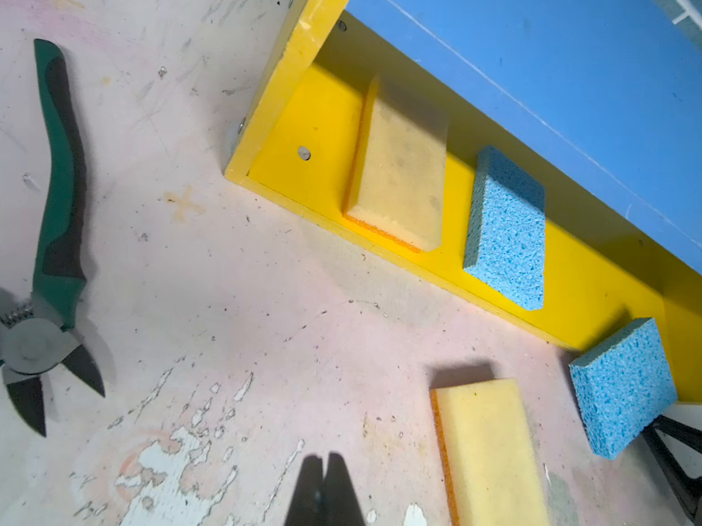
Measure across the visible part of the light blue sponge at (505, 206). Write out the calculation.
Real span ~ 12.1 cm
Opposite edges: (503, 295), (507, 158)
Span in pixels = sqrt((507 - 503)**2 + (295 - 158)**2) = 137 px
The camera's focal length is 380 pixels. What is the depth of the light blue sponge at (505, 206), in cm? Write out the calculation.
Distance = focal length * real span / span in pixels = 380 * 12.1 / 137 = 33.6 cm
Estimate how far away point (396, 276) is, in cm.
28.5
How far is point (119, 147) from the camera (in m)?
0.216
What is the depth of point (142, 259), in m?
0.205
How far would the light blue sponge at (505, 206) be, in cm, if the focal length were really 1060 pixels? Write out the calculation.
Distance = focal length * real span / span in pixels = 1060 * 12.1 / 137 = 93.6 cm
